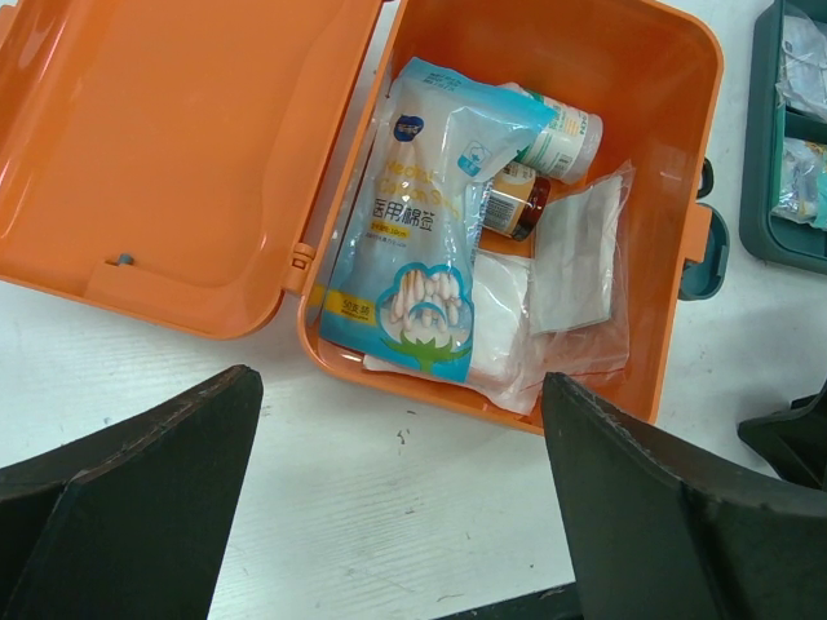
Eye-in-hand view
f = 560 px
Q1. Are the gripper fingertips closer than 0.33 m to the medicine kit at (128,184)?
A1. yes

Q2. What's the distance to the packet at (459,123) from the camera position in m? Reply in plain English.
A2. That's 0.294 m.

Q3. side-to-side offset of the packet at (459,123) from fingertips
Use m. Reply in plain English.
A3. Maybe 0.025 m to the right.

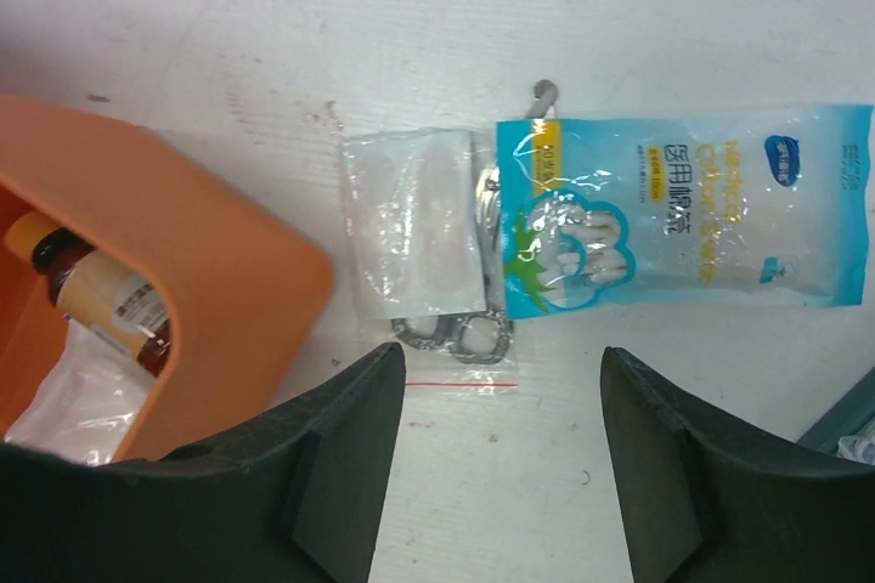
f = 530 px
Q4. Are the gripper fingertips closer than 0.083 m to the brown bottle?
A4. no

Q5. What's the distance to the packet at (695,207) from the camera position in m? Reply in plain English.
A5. That's 0.236 m.

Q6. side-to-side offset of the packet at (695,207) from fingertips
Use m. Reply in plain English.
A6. Maybe 0.086 m to the right.

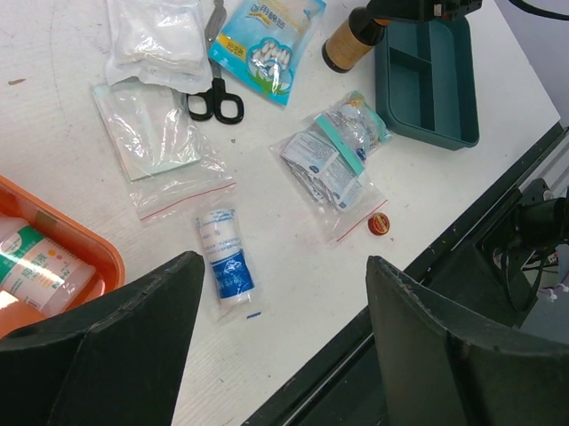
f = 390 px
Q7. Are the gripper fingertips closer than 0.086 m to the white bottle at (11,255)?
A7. no

